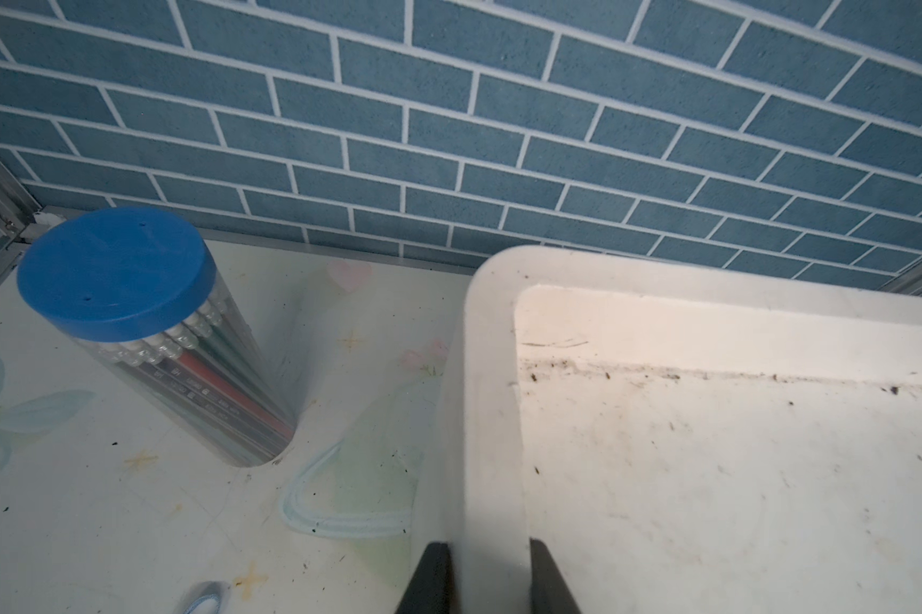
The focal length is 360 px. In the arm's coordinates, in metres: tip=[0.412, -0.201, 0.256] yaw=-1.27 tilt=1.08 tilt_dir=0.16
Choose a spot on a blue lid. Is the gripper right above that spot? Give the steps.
Blue lid: pixel (117, 271)
Where the gripper would land: (484, 545)
Offset right in the picture ≈ -0.159 m
Offset up in the picture ≈ 0.107 m
Picture right, in the arm's axes = (cos(yaw), sin(yaw)) = (cos(-1.27), sin(-1.27)) = (0.296, -0.955)
Picture up, in the arm's axes = (-sin(yaw), cos(yaw)) = (0.955, 0.296)
Move = offset right × picture right + offset up × picture up = -0.159 × (0.296, -0.955) + 0.107 × (0.955, 0.296) = (0.055, 0.184) m
Goal = tip + move = (0.412, -0.201) + (0.055, 0.184) = (0.467, -0.017) m
Length of the move = √(0.055² + 0.184²) = 0.192 m
Lined up (within 0.02 m)? 0.192 ≥ 0.02, so no
